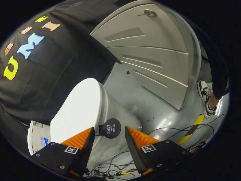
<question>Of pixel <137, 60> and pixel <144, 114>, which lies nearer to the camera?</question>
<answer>Pixel <137, 60></answer>
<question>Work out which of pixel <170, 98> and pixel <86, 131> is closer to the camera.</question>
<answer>Pixel <86, 131></answer>
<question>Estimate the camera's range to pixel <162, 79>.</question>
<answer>25.8 cm</answer>
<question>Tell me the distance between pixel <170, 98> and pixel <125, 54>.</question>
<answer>30.7 cm</answer>
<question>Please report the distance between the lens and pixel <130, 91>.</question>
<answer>70.9 cm</answer>
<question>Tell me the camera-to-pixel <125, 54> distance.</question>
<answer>30.0 cm</answer>
